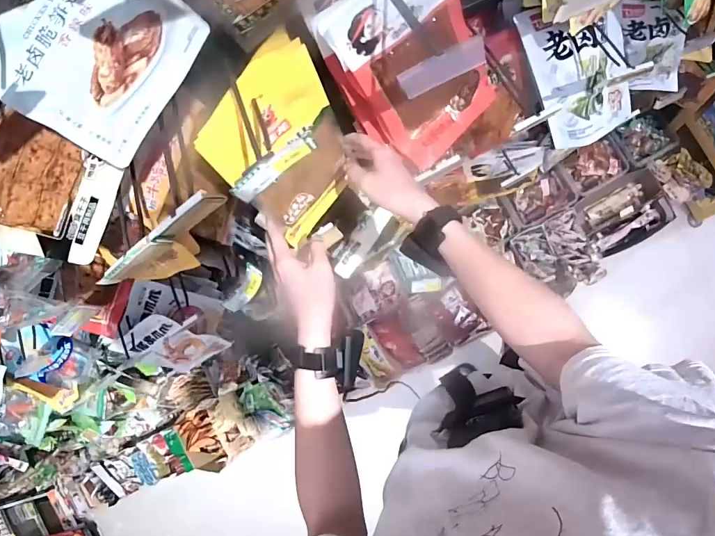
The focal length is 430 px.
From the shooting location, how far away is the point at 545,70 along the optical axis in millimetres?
615

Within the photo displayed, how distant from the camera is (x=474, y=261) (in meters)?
0.435

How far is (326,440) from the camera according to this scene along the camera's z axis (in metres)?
0.433

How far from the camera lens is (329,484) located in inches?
16.70

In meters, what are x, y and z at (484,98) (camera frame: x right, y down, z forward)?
(0.181, -0.254, 0.581)

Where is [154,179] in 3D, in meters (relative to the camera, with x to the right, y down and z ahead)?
(-0.284, -0.117, 0.535)

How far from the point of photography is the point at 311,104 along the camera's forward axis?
48.1 centimetres

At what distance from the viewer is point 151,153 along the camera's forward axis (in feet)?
1.693

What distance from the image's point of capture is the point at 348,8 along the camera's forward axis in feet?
1.278

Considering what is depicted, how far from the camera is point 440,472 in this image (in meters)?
0.367

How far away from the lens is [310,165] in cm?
54.6

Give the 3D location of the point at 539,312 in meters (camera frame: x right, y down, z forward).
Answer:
(0.175, 0.044, 0.387)

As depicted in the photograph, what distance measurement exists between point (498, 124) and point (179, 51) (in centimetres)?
56.8

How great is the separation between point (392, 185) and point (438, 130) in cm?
14.0
